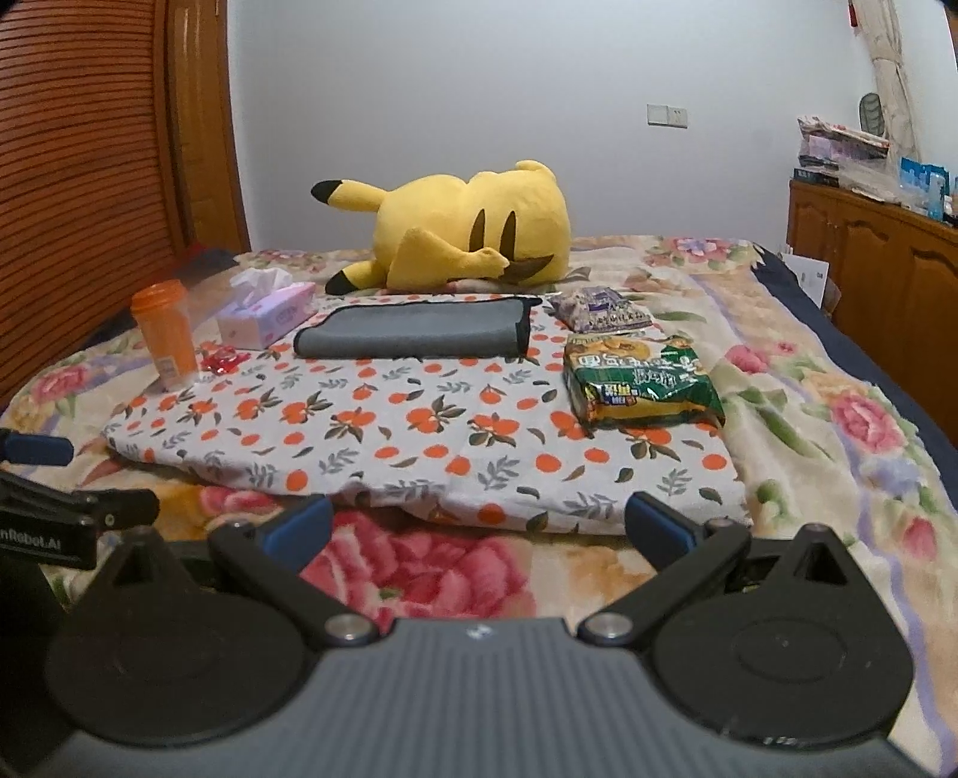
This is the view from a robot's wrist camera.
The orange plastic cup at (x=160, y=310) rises 0.132 m from the bed.
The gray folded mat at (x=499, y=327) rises 0.032 m from the bed.
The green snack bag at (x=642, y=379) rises 0.045 m from the bed.
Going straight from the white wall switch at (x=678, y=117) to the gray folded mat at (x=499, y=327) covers 1.617 m.
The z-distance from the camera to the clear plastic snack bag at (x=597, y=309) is 0.591 m.
